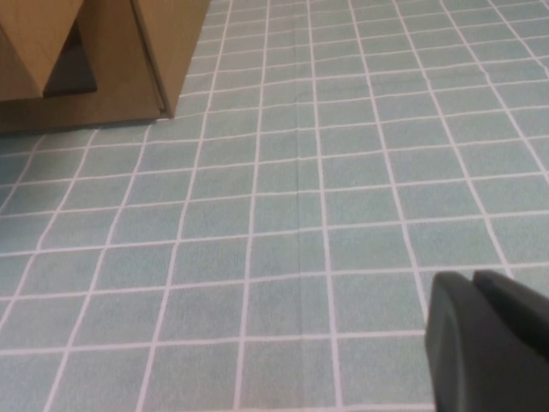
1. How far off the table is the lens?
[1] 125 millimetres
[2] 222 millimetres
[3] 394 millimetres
2
